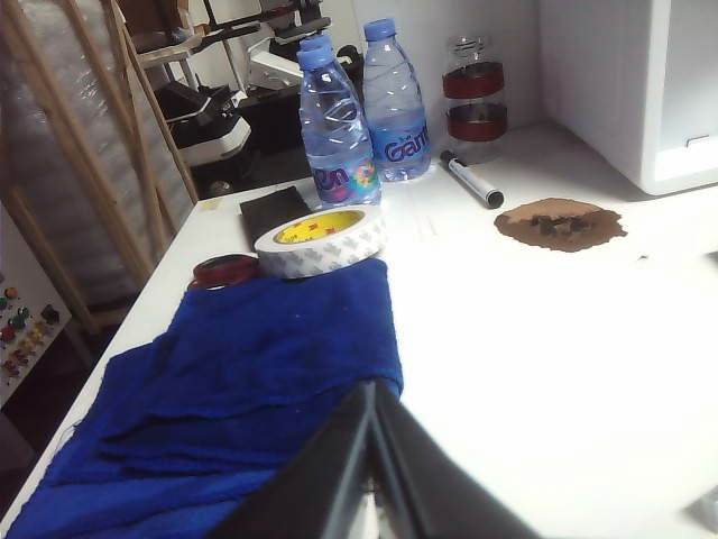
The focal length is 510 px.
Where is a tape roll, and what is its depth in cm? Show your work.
Pixel: (320, 238)
Endpoints: (260, 263), (384, 221)
Span in the image = sqrt((384 - 260)^2 + (263 - 221)^2) = 131 px
Actual span ≈ 11.3 cm
Depth = focal length * actual span / span in the image = 510 * 11.3 / 131 = 44.0 cm
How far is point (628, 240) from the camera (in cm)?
38.9
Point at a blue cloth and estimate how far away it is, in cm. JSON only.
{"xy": [237, 383], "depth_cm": 33.0}
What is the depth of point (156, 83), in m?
2.967
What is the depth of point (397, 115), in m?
0.544
